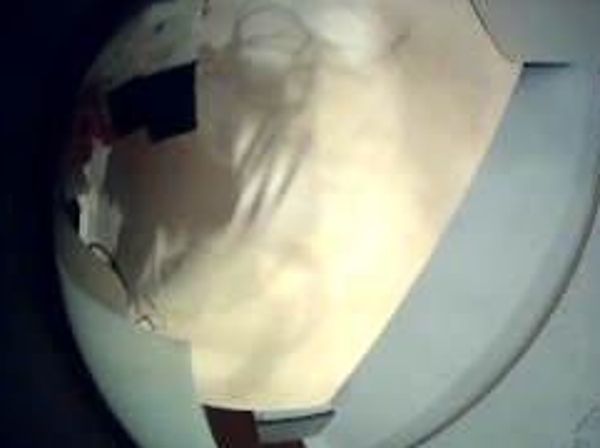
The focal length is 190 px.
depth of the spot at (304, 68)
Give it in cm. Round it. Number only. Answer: 9
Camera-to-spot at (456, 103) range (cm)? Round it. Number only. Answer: 10
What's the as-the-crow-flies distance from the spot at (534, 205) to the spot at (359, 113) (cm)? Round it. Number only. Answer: 62
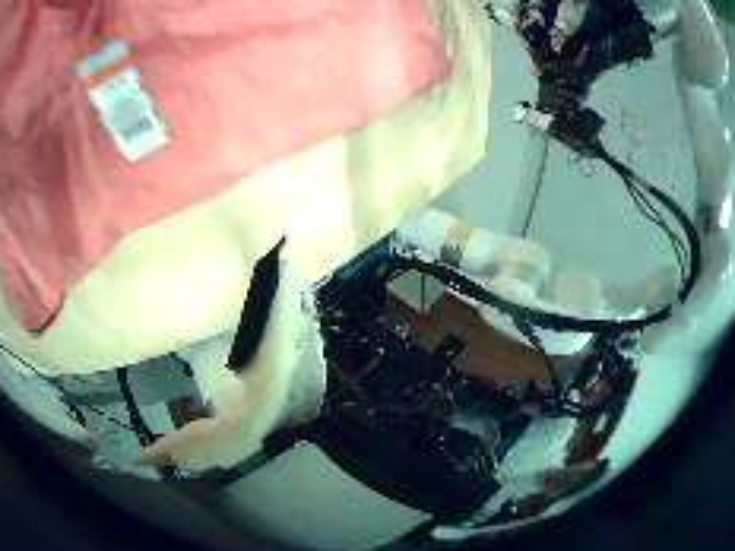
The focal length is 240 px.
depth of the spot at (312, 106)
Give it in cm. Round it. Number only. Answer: 19
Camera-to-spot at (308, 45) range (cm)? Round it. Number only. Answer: 14
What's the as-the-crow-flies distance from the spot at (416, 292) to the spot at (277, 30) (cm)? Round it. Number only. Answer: 149
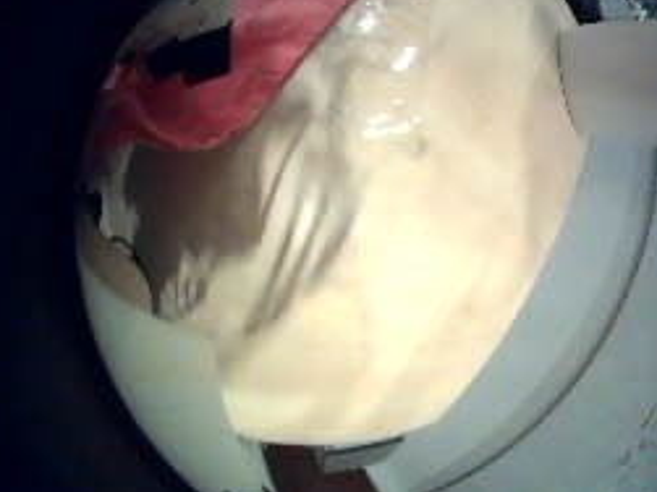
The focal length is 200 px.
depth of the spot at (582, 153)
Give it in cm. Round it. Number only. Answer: 9
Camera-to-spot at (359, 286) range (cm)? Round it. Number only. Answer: 13
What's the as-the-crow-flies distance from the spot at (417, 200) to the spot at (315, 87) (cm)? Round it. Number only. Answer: 9
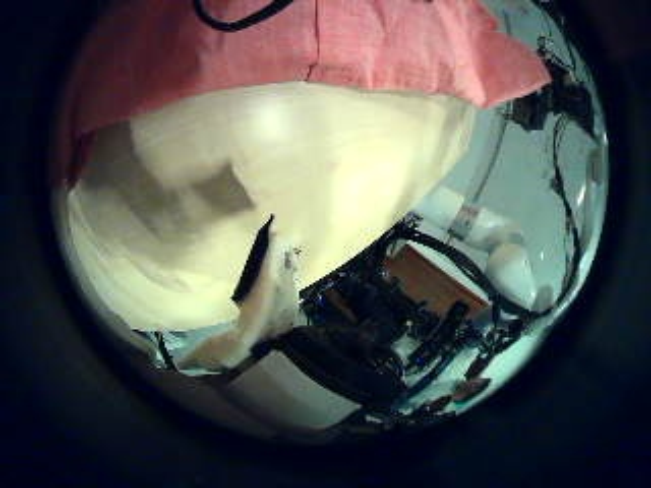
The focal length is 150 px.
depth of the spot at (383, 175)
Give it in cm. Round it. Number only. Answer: 14
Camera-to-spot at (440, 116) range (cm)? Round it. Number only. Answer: 18
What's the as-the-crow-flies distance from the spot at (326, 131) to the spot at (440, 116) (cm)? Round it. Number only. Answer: 19
